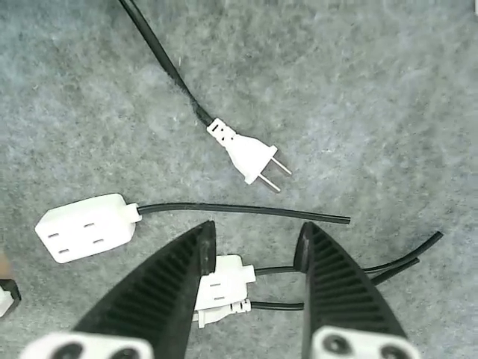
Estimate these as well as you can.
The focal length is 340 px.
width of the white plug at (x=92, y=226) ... 1.3 inches.
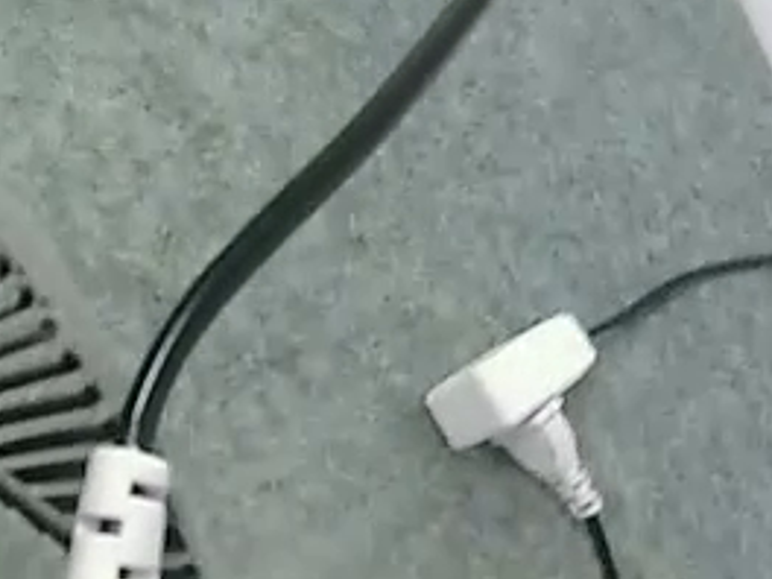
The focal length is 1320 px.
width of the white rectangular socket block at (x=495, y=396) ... 0.8 inches.
